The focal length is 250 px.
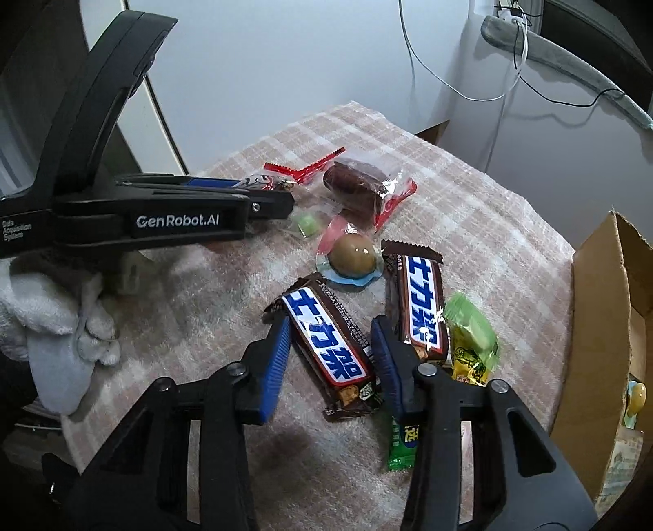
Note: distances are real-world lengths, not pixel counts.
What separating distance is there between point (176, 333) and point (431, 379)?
0.464 ft

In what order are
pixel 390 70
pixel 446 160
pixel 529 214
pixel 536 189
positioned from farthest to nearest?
pixel 536 189 > pixel 390 70 > pixel 446 160 > pixel 529 214

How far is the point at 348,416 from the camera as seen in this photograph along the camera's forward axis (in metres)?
0.105

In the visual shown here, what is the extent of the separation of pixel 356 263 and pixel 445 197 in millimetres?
103

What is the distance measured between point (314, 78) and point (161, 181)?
0.231m

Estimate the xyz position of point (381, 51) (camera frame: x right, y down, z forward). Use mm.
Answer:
(80, -310, 277)

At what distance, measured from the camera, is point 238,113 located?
23.0cm

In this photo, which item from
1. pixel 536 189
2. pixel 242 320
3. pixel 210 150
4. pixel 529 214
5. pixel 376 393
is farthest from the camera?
pixel 536 189

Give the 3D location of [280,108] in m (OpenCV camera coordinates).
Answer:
(-0.057, -0.179, 0.259)

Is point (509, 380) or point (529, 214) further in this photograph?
point (529, 214)

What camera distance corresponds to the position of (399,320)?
0.378 feet

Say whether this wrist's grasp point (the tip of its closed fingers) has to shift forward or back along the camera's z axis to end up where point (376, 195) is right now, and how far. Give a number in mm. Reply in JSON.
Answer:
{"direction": "forward", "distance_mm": 19}

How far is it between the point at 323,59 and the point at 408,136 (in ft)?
0.489

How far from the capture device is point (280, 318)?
116mm

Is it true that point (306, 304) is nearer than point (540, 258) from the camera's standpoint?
Yes

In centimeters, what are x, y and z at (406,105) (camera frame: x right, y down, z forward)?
(15.0, -29.3, 40.1)

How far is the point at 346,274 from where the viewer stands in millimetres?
147

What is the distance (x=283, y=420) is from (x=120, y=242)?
0.107 metres

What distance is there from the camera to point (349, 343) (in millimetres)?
113

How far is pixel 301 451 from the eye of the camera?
0.095 metres

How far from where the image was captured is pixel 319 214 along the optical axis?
180 millimetres

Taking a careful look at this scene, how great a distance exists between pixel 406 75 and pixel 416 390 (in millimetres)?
469

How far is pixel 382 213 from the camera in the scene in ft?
0.499

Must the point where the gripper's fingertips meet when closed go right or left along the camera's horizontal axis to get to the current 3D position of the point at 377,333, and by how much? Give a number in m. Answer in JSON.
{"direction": "right", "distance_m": 0.020}

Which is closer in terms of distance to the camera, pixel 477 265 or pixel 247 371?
pixel 247 371

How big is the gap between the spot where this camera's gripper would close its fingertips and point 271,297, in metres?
0.040

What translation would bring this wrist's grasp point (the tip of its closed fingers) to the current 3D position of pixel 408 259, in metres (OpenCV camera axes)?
(0.044, -0.035, 0.008)
